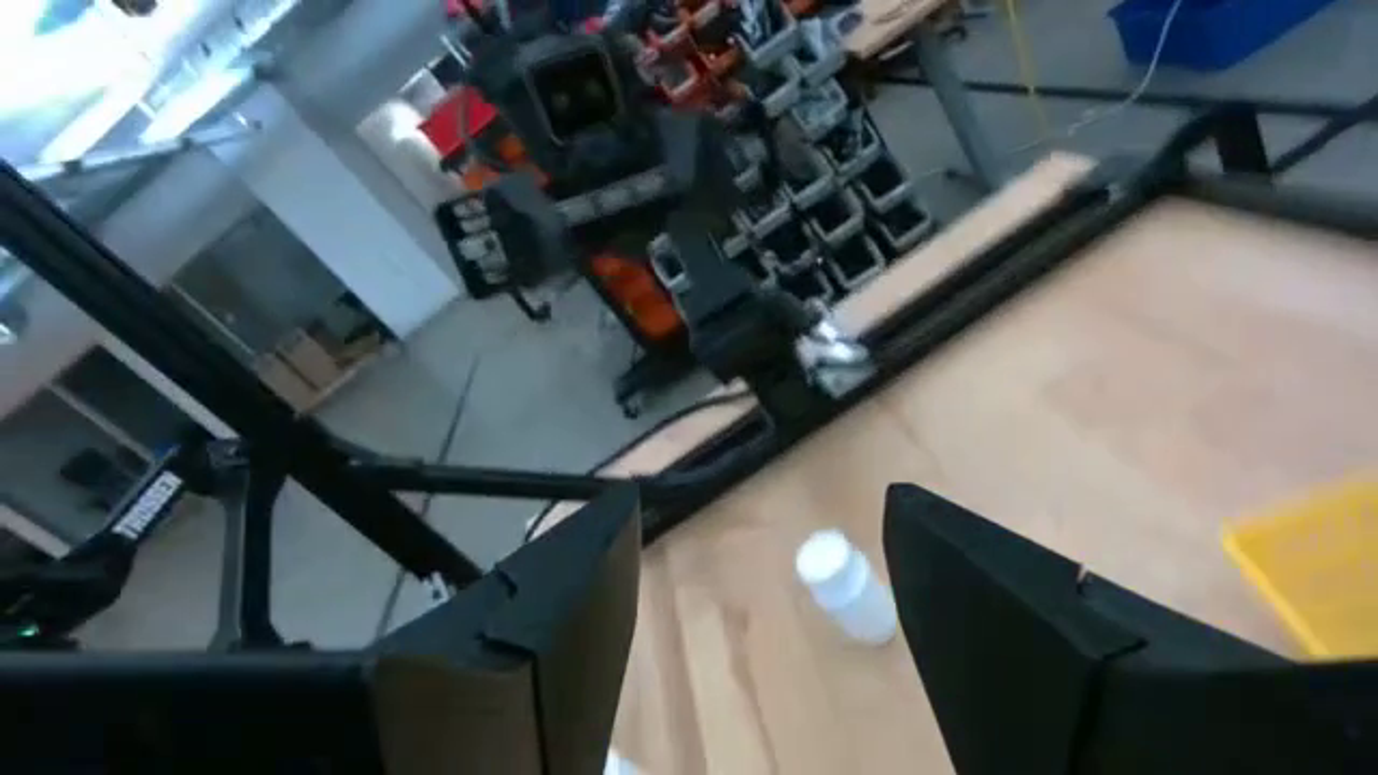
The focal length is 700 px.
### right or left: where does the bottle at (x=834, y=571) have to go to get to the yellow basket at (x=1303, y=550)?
right

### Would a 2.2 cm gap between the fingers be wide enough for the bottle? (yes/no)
No

